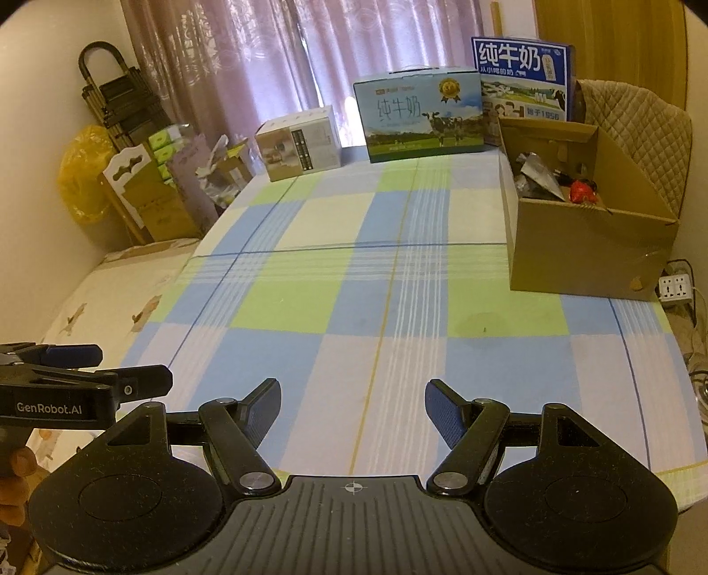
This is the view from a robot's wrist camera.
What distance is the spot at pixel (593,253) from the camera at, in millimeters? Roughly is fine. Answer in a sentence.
The spot at pixel (593,253) is at a depth of 301 mm.
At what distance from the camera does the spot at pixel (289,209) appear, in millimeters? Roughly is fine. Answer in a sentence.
The spot at pixel (289,209) appears at a camera distance of 647 mm.
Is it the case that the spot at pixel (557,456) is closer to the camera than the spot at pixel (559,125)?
Yes.
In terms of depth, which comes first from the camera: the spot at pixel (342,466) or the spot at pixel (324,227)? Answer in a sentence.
The spot at pixel (342,466) and the spot at pixel (324,227) differ in depth, and the closer of them is the spot at pixel (342,466).
